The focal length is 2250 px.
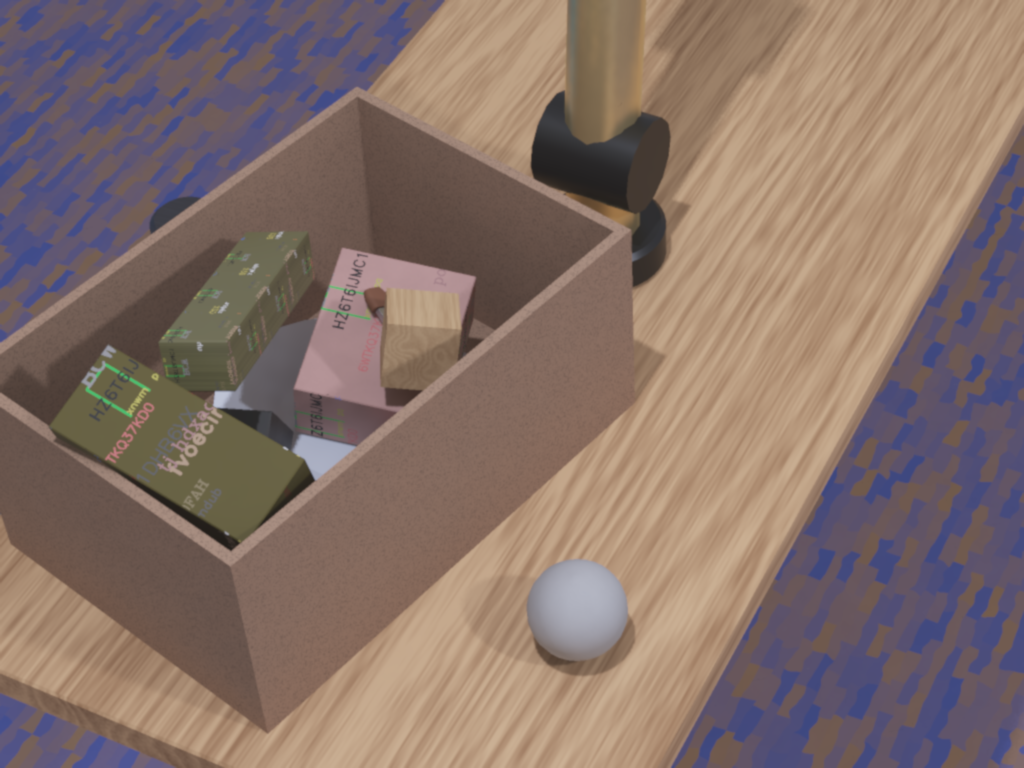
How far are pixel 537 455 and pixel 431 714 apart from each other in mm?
210

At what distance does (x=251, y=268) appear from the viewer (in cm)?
151.9

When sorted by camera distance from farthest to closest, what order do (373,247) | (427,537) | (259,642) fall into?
(373,247)
(427,537)
(259,642)

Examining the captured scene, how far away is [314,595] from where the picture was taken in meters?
1.429

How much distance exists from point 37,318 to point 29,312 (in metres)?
1.690

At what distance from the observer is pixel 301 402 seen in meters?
1.570

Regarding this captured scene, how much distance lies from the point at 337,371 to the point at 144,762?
1.170 metres

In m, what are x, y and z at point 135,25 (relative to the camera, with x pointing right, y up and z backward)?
(-0.606, 0.577, -3.615)

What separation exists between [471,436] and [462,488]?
0.042 meters

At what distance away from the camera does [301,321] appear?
1675 mm

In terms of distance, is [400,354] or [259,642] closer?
[259,642]

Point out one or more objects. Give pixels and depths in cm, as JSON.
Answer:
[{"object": "block", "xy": [418, 337], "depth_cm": 151.3}]

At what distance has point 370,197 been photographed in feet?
5.646

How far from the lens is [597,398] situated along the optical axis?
160.5 cm

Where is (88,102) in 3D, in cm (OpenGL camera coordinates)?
(-65.6, 43.6, -348.1)

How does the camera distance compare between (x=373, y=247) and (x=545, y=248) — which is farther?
(x=373, y=247)

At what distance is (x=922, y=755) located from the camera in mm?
2554

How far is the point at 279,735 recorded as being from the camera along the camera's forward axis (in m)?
1.461
